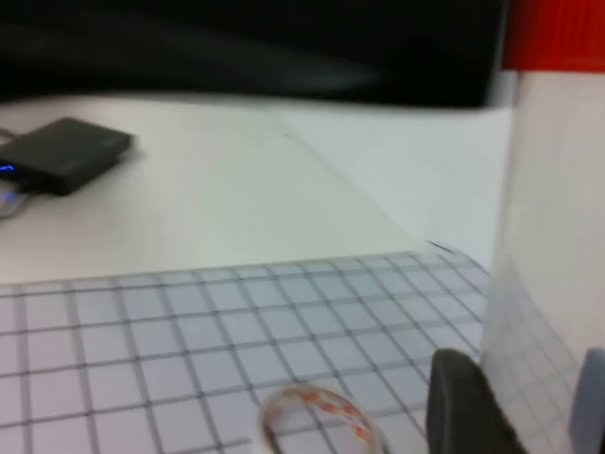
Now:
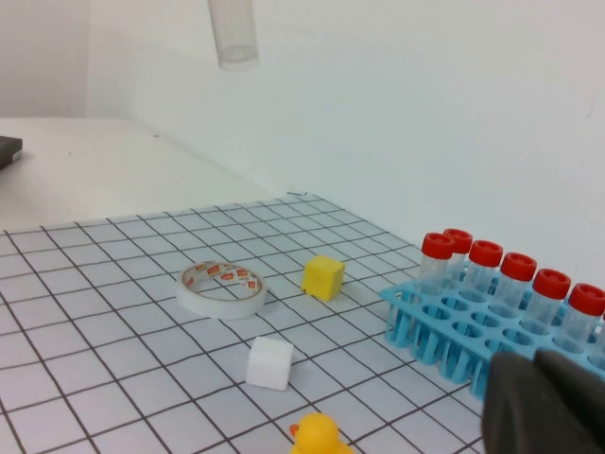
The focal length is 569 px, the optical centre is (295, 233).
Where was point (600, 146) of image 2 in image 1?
out of view
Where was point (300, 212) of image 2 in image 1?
[444, 286]
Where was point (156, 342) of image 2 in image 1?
out of view
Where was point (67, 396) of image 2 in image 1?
out of view
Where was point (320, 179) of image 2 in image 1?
[478, 237]
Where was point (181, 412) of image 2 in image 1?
out of view
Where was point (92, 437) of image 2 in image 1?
out of view
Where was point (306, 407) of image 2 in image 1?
out of view
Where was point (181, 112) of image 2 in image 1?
[319, 115]
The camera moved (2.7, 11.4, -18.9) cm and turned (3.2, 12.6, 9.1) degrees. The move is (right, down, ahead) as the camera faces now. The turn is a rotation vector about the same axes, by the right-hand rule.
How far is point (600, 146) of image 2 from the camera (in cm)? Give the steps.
Match in image 1: out of view, so can't triangulate
Depth by eye ≈ 62.2 cm
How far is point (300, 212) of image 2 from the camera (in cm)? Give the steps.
Match in image 1: (444, 286)
Lens distortion: small
Corrected for the turn = (444, 286) rotated by (-3.2, -12.6, -9.1) degrees = (325, 302)
Shift in y = 302 - 212 = 90 px
Pixels from centre = 302 - 233 = 69 px
Depth = (focal length · move down - pixels from centre · move ahead) / shift = (569 · 11.4 - 69 · (-18.9)) / 90 = (6486.6 - (-1304.1)) / 90 = 7790.7 / 90 = 86.6 cm
